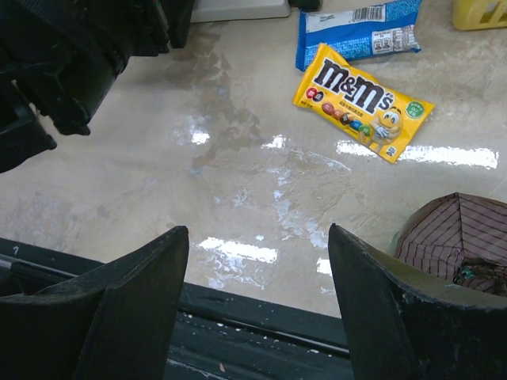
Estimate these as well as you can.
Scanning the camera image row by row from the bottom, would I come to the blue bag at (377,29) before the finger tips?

No.

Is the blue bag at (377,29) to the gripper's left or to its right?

Right.

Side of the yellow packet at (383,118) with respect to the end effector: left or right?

Right.

